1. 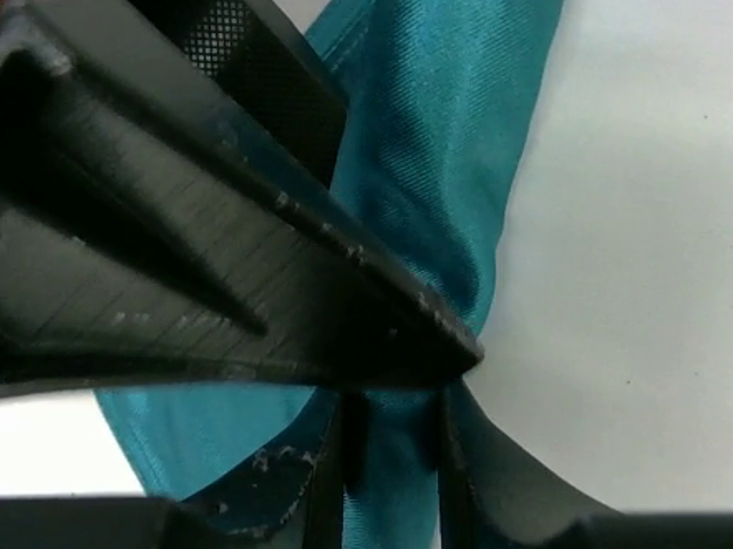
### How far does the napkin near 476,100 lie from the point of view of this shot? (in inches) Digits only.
5.2

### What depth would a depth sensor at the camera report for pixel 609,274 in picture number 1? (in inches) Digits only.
5.1

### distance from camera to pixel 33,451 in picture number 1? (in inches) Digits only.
10.6

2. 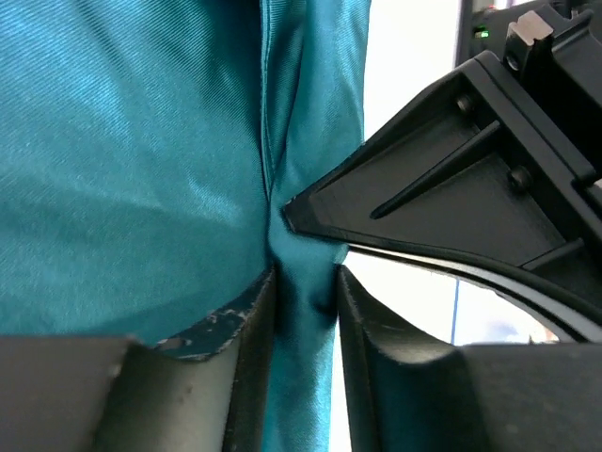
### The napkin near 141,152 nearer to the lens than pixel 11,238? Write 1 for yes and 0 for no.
0

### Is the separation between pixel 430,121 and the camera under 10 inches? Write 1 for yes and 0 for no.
1

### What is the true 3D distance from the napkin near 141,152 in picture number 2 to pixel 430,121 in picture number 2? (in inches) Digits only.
3.7

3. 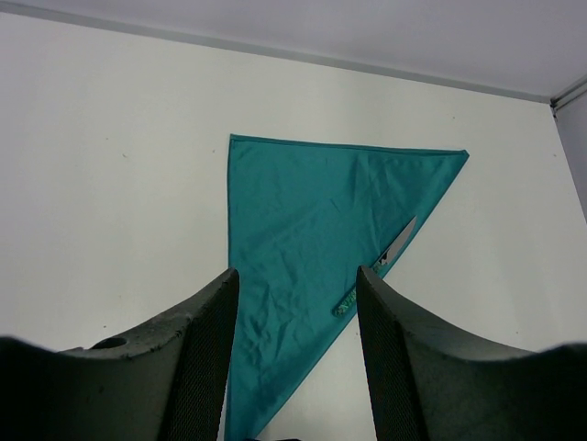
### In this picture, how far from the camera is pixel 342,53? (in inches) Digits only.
27.2

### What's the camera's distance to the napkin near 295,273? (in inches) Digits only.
21.5

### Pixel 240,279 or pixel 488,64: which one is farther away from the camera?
pixel 488,64

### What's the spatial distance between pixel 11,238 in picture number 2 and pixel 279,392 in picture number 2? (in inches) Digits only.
4.0

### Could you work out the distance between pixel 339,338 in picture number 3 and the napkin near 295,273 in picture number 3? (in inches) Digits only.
4.6

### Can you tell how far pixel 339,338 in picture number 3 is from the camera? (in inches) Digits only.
21.1

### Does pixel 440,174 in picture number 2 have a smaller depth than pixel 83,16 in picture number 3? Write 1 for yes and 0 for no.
1

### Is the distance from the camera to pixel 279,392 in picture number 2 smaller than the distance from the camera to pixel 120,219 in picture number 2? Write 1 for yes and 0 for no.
0

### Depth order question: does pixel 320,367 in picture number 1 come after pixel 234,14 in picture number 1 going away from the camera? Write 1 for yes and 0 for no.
0

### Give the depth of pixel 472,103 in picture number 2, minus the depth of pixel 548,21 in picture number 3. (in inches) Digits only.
-21.1

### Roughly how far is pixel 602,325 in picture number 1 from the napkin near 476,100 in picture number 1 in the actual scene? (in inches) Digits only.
2.1

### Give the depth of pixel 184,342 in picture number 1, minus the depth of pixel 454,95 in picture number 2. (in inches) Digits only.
-0.8

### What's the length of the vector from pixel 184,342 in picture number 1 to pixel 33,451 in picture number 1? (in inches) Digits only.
8.3

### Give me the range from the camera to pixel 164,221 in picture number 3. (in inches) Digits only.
20.4

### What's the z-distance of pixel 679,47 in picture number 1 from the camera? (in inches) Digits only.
4.6

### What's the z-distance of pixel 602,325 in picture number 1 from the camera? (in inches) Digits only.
5.1

